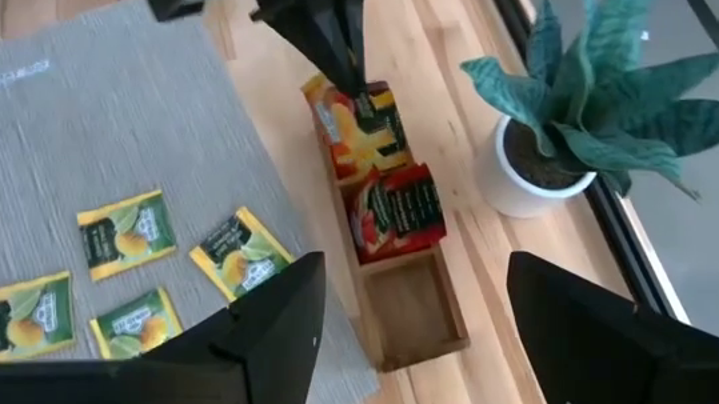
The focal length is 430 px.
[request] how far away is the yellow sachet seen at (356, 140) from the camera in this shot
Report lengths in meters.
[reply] Around 0.389 meters.
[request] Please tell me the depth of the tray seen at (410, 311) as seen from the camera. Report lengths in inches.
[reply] Approximately 15.2 inches.
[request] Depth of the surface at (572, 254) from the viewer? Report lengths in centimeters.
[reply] The depth is 41.0 centimeters.
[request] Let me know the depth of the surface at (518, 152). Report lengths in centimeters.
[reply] Roughly 36.9 centimeters.
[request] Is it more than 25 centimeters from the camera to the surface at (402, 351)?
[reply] yep
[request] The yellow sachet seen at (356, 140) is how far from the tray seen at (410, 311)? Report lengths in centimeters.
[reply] That's roughly 16.1 centimeters.
